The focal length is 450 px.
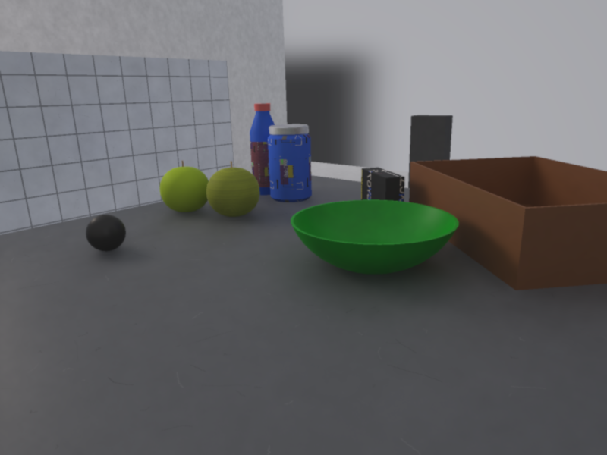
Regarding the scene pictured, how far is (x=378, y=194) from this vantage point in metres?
0.652

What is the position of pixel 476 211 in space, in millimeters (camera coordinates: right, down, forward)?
(187, -17, 484)

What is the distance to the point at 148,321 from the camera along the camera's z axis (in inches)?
14.92

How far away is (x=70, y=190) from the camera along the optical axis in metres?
0.945

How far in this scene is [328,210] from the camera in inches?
22.05

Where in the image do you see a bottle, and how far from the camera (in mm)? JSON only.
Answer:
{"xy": [261, 146], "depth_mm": 825}

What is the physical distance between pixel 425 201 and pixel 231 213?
0.937 feet

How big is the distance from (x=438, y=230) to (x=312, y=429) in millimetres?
313

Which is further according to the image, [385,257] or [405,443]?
[385,257]

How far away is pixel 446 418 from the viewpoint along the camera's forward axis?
25.8 centimetres

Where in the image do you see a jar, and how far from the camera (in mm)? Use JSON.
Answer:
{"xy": [290, 162], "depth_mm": 761}

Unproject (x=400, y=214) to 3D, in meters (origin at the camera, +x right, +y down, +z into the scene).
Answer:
(0.120, -0.016, 0.557)

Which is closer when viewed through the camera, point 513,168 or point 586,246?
point 586,246

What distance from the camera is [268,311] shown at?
39.2 centimetres

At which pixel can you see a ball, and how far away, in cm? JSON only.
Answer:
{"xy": [105, 232], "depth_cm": 53.5}

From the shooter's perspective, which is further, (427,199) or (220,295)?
(427,199)

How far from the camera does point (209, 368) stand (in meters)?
0.311

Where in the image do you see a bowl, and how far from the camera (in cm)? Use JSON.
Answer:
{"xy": [374, 230], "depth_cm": 56.0}

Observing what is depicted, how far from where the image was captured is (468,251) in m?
0.509

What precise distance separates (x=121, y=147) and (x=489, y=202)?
2.726 ft

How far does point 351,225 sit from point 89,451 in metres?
0.387
